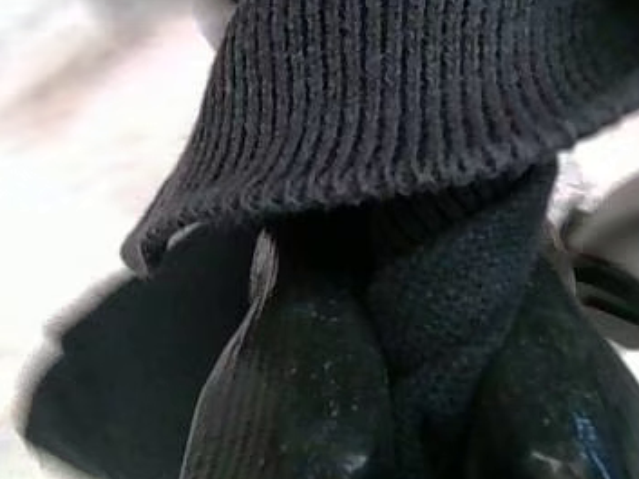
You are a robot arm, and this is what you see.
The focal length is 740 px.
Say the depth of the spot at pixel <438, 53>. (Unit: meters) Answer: 0.060m.
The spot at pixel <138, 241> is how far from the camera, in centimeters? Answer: 8.2cm.
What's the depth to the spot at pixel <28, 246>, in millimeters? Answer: 773mm.
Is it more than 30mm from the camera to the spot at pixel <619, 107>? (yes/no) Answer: Yes.
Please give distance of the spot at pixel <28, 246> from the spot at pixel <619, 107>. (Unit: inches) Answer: 31.0in.
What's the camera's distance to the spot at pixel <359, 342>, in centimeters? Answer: 6.2cm.
